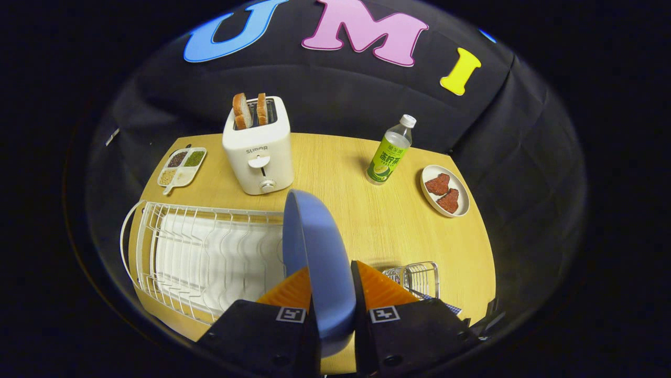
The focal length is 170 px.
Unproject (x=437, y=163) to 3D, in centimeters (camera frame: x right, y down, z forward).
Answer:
(36.6, -14.1, 56.1)

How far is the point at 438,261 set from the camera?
32.7cm

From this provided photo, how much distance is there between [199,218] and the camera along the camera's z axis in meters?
0.266

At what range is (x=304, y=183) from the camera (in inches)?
15.18

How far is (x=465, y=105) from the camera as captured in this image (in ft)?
1.633

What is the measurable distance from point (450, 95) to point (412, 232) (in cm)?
62.2

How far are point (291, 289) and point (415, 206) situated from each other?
394 mm

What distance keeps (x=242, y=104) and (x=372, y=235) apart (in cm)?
39.2

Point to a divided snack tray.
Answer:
(182,166)

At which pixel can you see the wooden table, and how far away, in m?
(346, 173), 0.427 m

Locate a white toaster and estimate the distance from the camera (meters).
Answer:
[259,152], 0.239 meters

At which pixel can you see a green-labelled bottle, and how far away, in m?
[389, 152], 0.333 m

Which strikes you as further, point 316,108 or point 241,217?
point 316,108

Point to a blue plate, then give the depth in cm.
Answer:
(317,252), 9.7 cm

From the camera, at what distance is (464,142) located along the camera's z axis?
2.458 ft

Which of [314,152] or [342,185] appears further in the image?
[314,152]

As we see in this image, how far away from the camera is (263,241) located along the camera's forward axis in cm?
28.0

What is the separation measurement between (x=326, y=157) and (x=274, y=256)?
31.0cm

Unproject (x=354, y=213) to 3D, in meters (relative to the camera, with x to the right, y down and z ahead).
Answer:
(0.032, 0.044, 0.364)

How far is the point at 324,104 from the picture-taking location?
18.22 inches

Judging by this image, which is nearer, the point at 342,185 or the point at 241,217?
the point at 241,217

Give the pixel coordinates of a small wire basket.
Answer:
(417, 278)

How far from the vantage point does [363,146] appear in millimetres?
507
